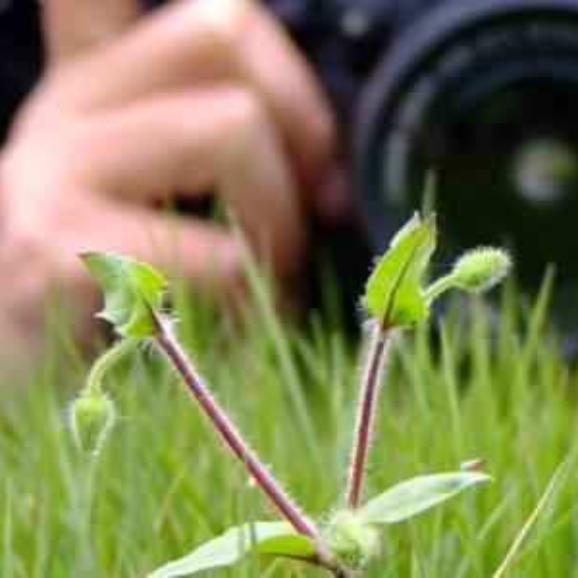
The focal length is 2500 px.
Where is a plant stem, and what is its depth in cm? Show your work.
Position in the image: (230, 430)
Edges: (153, 315), (318, 546)
Size in the image = √((318 − 153)² + (546 − 315)²) = 284 px
Actual size ≈ 2.7 cm
Distance from the camera = focal length × actual size / size in the image = 2500 × 2.7 / 284 = 23.8 cm
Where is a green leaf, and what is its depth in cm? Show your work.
Position in the image: (417, 496)
Edges: (361, 517), (486, 474)
Size in the image = √((486 − 361)² + (517 − 474)²) = 132 px
Actual size ≈ 1.3 cm
Distance from the camera = focal length × actual size / size in the image = 2500 × 1.3 / 132 = 24.6 cm
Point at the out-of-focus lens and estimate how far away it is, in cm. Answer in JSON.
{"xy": [551, 157], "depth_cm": 47.7}
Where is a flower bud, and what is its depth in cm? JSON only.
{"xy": [91, 419], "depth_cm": 23.1}
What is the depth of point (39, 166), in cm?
48.9
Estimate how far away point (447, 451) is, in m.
0.31
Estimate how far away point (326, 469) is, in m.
0.32
